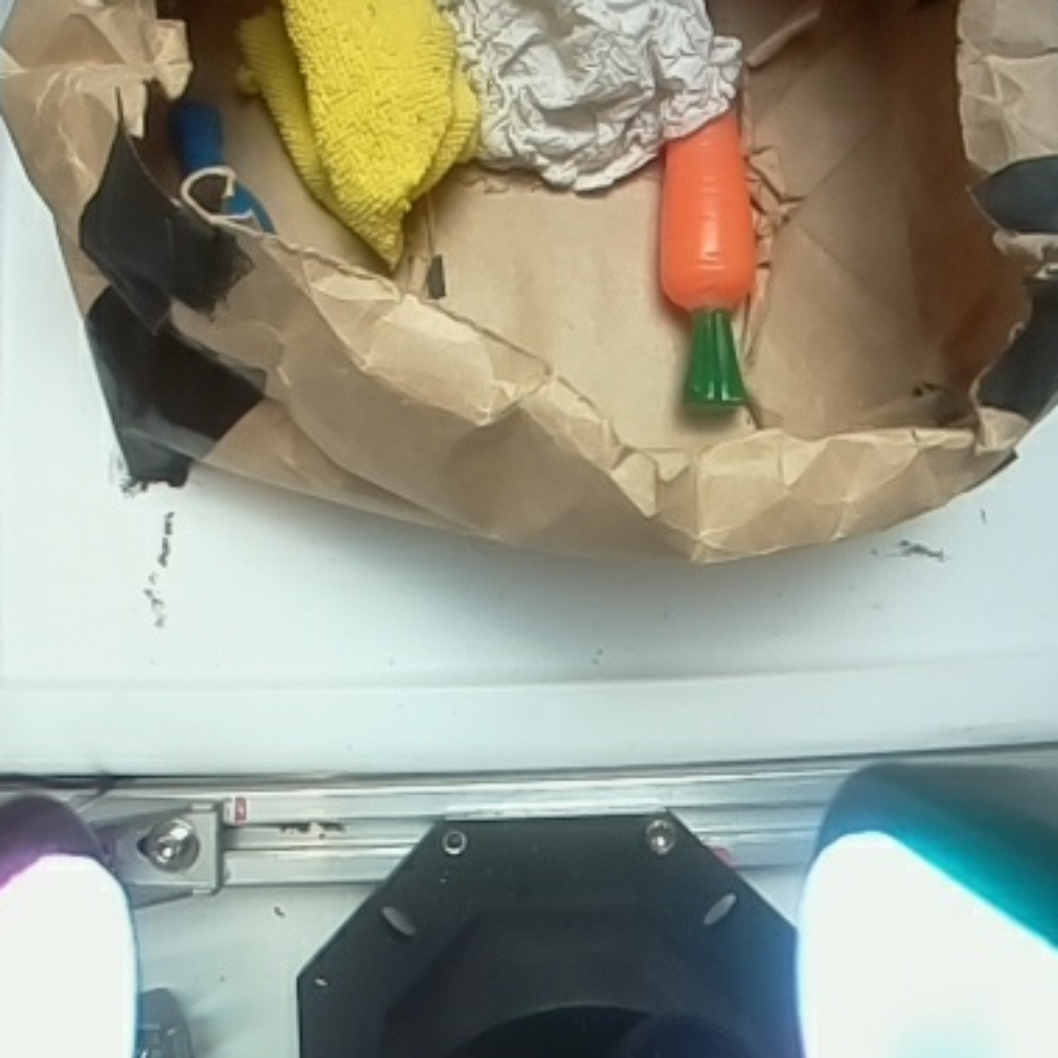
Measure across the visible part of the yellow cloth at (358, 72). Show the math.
True size ~ 6.1 cm
Endpoints: (275, 126), (444, 17)
Apparent size = sqrt((444 - 275)**2 + (126 - 17)**2) = 201 px
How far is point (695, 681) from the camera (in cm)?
27.4
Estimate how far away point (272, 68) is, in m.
0.282
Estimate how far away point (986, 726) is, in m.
0.273
